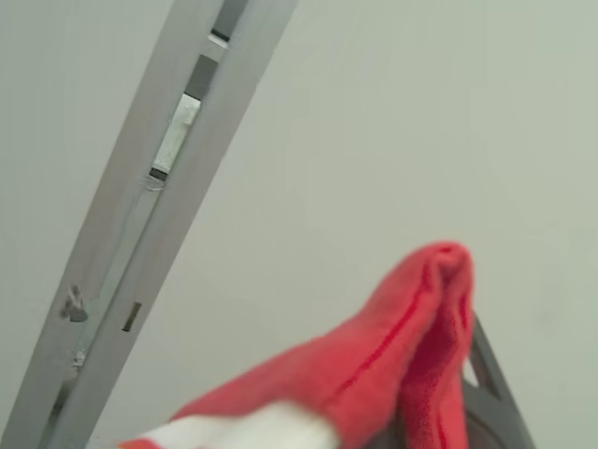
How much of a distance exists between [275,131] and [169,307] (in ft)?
0.725

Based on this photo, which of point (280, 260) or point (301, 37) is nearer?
point (301, 37)

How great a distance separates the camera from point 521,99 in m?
0.600

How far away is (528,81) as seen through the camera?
1.945ft

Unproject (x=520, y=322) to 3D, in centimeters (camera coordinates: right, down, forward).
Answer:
(32.1, 14.3, 74.0)

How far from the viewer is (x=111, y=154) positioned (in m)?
0.545

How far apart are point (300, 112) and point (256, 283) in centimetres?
19.5

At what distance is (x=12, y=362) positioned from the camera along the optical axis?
23.47 inches

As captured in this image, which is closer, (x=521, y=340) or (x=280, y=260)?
(x=280, y=260)

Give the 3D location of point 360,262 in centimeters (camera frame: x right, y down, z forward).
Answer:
(7.3, 4.5, 64.1)

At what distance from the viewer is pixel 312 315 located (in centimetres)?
65.7

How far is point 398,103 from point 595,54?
0.836 feet

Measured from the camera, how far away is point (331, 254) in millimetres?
630

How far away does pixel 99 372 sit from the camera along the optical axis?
62.9 centimetres

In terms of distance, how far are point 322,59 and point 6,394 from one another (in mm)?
467

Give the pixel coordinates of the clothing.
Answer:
(385, 360)

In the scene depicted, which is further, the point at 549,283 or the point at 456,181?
the point at 549,283

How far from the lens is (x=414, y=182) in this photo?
0.613 meters
